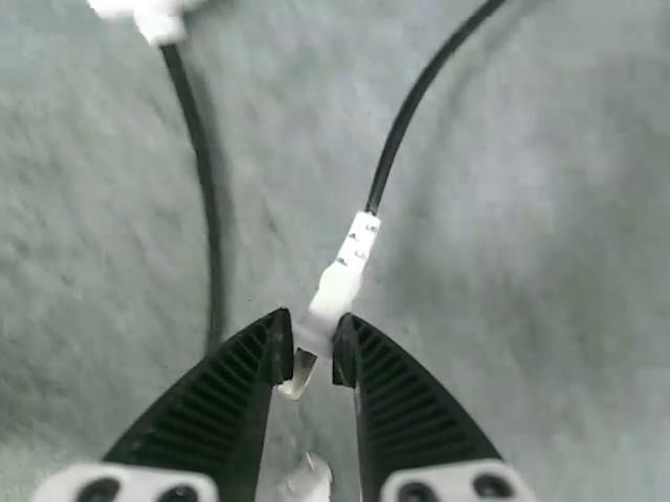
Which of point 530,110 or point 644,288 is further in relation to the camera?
point 644,288

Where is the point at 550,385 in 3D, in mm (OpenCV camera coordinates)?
(91, 59, 209)

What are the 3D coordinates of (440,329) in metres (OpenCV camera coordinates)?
(0.039, 0.032, 0.194)

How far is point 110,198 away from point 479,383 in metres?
0.166

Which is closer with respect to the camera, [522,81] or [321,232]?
[522,81]

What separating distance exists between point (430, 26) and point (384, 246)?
0.075 metres

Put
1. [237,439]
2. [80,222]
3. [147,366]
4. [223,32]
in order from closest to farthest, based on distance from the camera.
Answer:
[237,439] → [223,32] → [80,222] → [147,366]

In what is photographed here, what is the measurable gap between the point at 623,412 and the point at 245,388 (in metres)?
0.196

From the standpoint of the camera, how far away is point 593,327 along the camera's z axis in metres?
0.196

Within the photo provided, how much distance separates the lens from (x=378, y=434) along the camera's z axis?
8.9cm

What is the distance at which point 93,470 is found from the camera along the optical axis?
0.237 feet

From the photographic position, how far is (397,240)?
176 millimetres

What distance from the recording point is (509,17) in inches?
5.69

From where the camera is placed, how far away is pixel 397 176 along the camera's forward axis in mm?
166

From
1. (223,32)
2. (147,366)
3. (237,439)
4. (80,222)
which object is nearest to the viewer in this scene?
(237,439)

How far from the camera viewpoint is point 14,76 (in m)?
0.148

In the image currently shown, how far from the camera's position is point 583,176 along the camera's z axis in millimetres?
168

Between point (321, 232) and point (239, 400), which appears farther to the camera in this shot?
point (321, 232)

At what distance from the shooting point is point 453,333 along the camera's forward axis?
0.195 m

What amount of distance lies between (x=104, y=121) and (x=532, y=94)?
14.0 centimetres

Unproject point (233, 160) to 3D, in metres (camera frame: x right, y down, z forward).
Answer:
(-0.038, -0.031, 0.162)

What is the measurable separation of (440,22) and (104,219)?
0.431 ft

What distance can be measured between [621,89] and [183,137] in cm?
14.5
